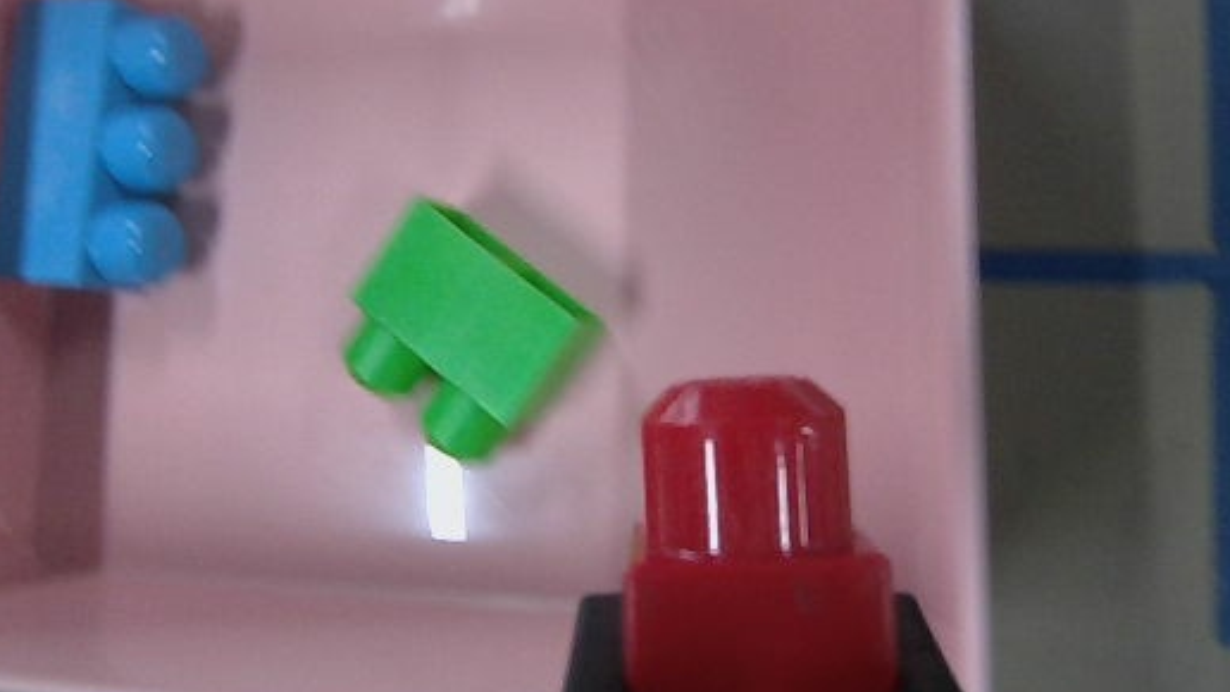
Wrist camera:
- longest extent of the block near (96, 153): 9.0 centimeters
